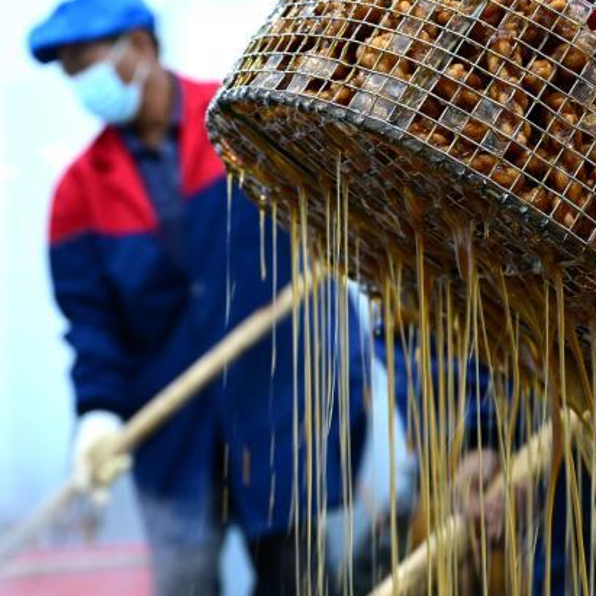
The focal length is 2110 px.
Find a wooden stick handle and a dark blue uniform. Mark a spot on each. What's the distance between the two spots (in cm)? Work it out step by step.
Wooden stick handle: pixel (206, 369), depth ≈ 413.3 cm
Dark blue uniform: pixel (181, 311), depth ≈ 428.4 cm
Difference across the image ≈ 13.2 cm
Depth difference = 428.4 - 413.3 = 15.1 cm
Total distance = √(difference across the image² + depth difference²) = √(13.2² + 15.1²) = 20.1 cm
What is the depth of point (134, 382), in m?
4.365
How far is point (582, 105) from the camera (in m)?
2.469
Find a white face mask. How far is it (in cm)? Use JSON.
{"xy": [112, 89], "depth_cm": 448.3}
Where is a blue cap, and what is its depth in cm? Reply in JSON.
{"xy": [90, 19], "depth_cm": 453.5}
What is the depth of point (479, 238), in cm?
254.3
